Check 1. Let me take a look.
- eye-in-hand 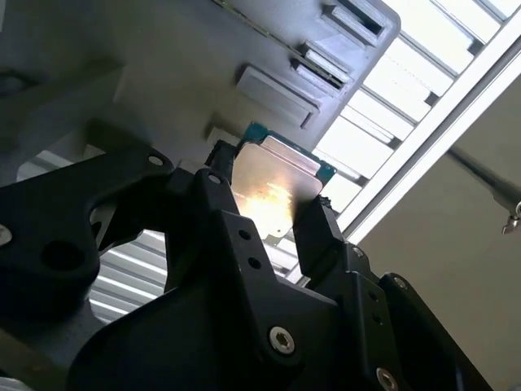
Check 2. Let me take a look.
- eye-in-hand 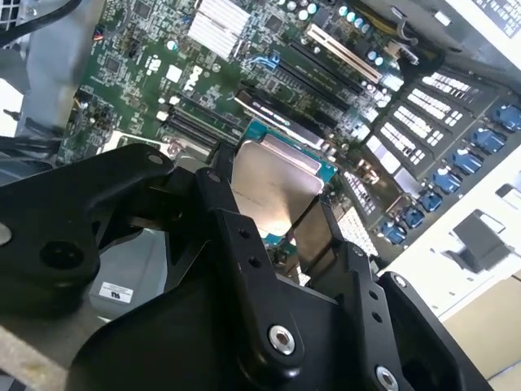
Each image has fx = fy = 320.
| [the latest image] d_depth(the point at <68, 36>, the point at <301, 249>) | 163 mm |
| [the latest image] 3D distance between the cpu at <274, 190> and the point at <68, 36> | 293 mm |
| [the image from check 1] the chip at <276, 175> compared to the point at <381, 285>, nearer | The point at <381, 285> |
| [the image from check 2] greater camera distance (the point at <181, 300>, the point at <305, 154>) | The point at <305, 154> |
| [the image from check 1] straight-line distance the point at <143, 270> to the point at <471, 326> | 1991 mm |
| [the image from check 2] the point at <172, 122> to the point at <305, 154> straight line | 235 mm |
